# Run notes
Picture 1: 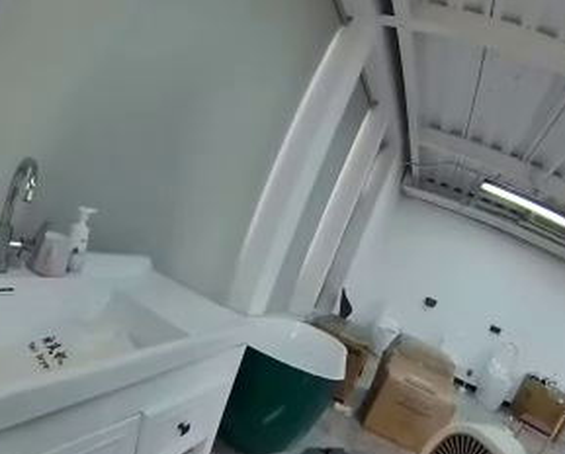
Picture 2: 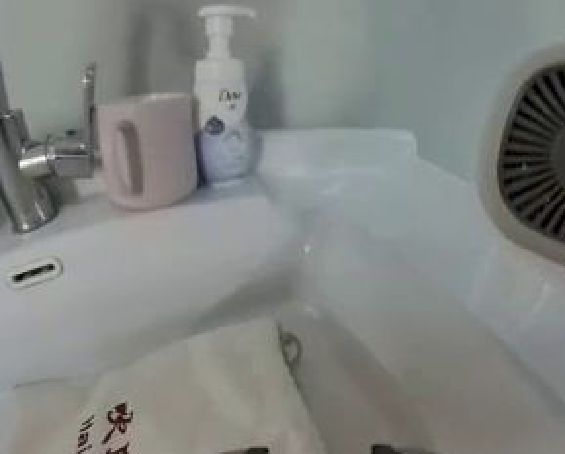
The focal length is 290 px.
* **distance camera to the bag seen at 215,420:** 0.17 meters
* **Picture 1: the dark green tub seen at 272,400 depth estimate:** 1.06 meters
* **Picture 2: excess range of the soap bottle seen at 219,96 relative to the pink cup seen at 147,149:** 0.04 meters
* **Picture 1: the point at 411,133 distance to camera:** 3.47 meters
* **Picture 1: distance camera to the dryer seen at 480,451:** 0.13 meters
